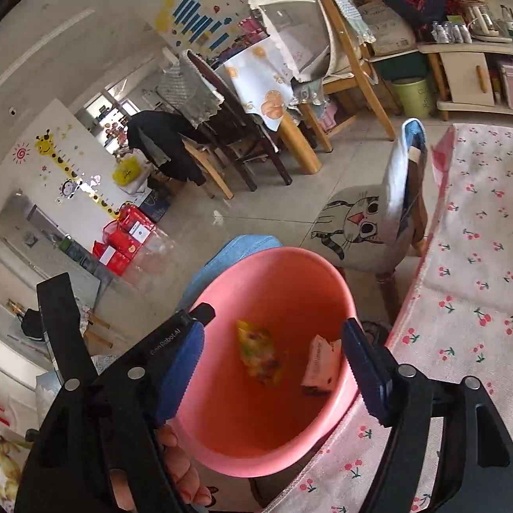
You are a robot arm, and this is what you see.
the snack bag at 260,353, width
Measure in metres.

Somewhere near 0.047 m.

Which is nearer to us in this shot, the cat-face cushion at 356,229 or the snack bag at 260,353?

The snack bag is the nearer one.

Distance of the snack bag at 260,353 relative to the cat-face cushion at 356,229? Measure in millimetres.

Straight line: 366 mm.

